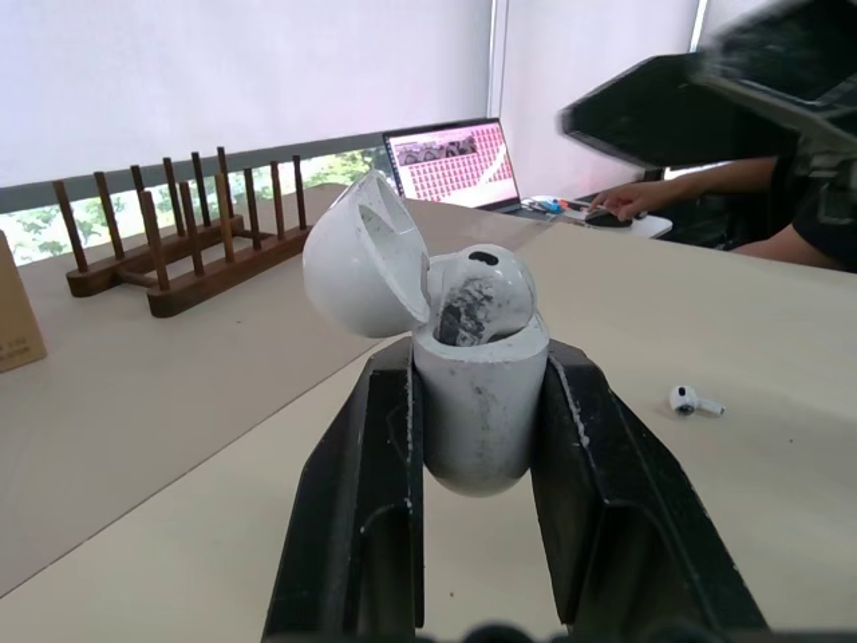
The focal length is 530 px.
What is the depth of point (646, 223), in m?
1.068
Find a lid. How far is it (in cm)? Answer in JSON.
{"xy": [364, 251], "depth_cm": 6.6}
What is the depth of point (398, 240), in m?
0.082
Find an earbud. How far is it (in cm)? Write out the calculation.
Pixel: (489, 288)
Edge pixels: (441, 291), (536, 302)
Span in pixels = √((536 − 441)² + (302 − 291)²) = 96 px
Actual span ≈ 1.5 cm
Distance from the camera = focal length × actual span / span in pixels = 530 × 1.5 / 96 = 8.3 cm
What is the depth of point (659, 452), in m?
0.067
